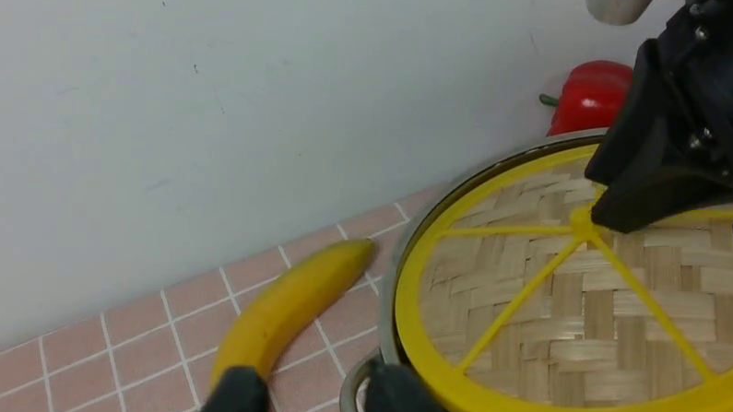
Question: How far does the point at (531, 78) sit from the point at (281, 12) in inches? Answer in JSON.
Answer: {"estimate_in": 7.9}

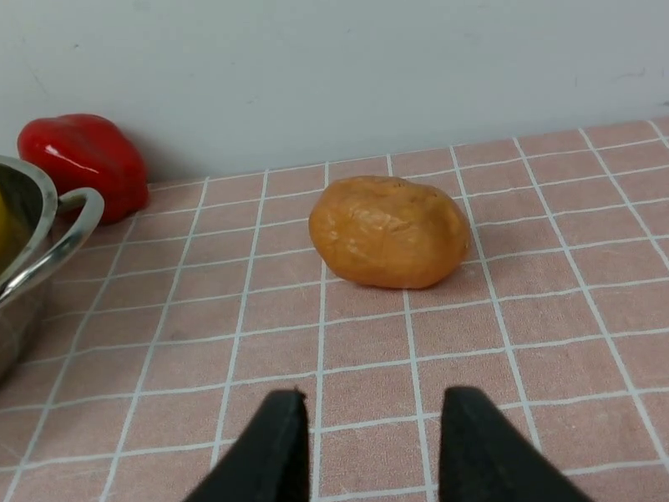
Question: How far does the point at (289, 101) sit from the point at (574, 245) in inches? Answer in JSON.
Answer: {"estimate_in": 9.7}

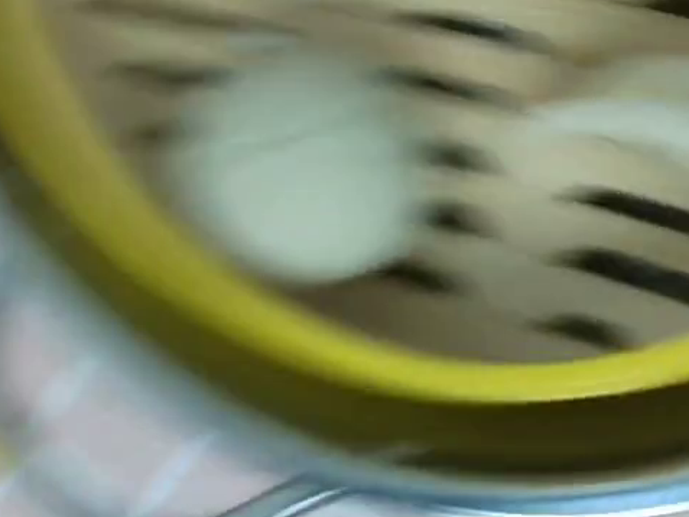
Question: How far does the point at (36, 7) sit from the point at (338, 458) in inches? Answer in JSON.
Answer: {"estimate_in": 4.6}

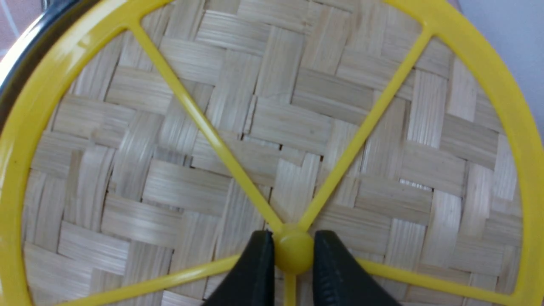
Question: How far does the point at (307, 52) sit from the point at (350, 256) in inches? Answer in JSON.
Answer: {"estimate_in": 2.8}

